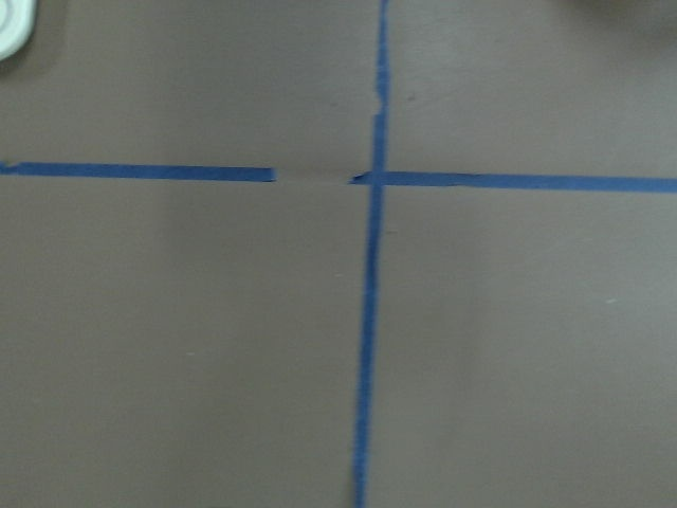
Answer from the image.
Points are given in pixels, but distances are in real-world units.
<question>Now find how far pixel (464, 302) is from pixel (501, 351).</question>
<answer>1.6 inches</answer>
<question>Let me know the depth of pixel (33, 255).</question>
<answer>13.3 inches</answer>
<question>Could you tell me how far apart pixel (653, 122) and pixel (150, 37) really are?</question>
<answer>14.1 inches</answer>
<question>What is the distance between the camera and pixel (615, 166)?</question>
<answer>13.1 inches</answer>
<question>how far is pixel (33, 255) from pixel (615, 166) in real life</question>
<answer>15.9 inches</answer>
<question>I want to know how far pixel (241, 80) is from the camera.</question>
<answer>13.6 inches</answer>
